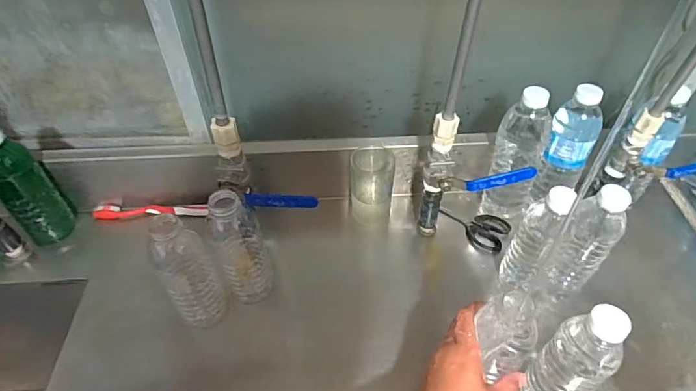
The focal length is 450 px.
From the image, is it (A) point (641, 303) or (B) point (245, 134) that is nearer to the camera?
(A) point (641, 303)

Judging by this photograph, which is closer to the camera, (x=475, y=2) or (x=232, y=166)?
(x=475, y=2)

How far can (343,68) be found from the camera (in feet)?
2.207

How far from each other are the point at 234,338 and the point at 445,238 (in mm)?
323

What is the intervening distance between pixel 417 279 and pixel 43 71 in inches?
24.06

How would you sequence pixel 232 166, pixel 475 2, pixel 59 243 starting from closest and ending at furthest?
1. pixel 475 2
2. pixel 232 166
3. pixel 59 243

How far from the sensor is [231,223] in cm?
49.4

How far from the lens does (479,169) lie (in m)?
0.676

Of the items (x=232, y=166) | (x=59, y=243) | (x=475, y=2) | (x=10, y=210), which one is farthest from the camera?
(x=59, y=243)

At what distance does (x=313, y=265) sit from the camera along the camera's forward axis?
631mm

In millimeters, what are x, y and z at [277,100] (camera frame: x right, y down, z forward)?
(-107, -146, 701)

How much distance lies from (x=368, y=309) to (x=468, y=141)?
10.67 inches

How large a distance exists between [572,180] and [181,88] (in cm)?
56.0

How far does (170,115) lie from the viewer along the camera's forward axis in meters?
0.739

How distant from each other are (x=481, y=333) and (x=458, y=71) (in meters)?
0.261

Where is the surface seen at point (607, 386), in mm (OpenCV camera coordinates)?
(296, 217, 506)

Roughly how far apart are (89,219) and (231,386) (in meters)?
0.339

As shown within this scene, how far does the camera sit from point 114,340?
59.9 cm

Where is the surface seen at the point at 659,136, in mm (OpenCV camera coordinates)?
(418, -80, 582)

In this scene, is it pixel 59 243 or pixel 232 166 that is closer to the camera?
pixel 232 166

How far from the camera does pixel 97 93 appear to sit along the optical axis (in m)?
0.710

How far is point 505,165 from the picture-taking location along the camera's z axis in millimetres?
608

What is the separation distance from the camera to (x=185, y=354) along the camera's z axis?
0.548m
